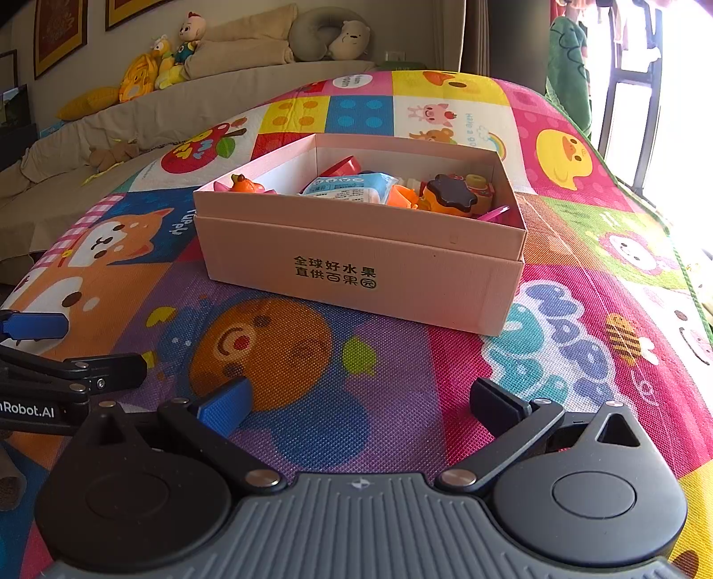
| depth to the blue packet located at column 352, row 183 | 9.4 in. |
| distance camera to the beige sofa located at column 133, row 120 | 42.6 in. |
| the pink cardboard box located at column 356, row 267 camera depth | 7.0 in. |
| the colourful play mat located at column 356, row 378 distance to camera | 6.4 in. |
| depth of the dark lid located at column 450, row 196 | 8.8 in. |
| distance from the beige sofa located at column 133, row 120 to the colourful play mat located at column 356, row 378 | 64.3 in. |
